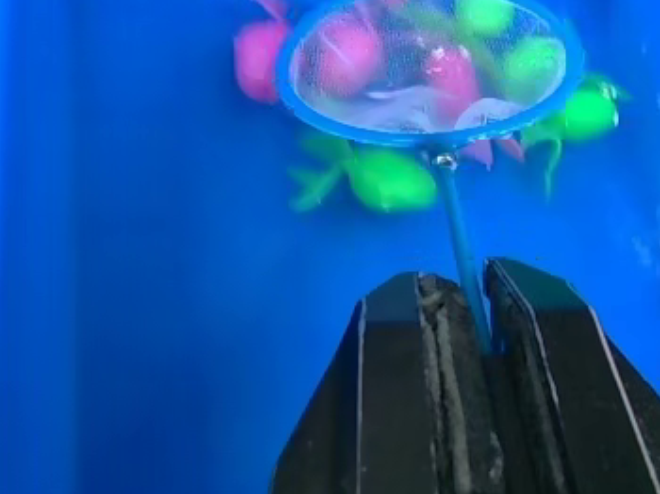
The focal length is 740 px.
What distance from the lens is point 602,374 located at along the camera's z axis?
0.065 m

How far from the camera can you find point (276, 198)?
19.8 cm

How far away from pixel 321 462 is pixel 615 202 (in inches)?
7.26

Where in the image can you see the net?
[430,59]

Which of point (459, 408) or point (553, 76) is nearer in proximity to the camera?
point (459, 408)

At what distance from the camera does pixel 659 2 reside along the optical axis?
21.7cm

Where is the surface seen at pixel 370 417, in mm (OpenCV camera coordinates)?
(4, 15, 64)

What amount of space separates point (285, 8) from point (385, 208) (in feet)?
0.232

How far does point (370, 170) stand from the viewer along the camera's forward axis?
0.190m

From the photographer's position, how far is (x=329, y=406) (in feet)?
0.223

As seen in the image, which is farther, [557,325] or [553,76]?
[553,76]

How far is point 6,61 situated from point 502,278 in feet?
0.313

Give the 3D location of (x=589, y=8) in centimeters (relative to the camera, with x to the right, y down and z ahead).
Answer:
(8.9, -8.2, 24.1)

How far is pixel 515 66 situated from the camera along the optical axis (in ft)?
0.574

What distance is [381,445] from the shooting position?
0.061 m

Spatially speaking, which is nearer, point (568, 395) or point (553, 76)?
point (568, 395)

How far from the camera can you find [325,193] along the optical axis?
195 millimetres

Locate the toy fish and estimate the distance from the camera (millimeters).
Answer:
(376, 176), 189 millimeters

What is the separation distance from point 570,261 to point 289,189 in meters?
0.085
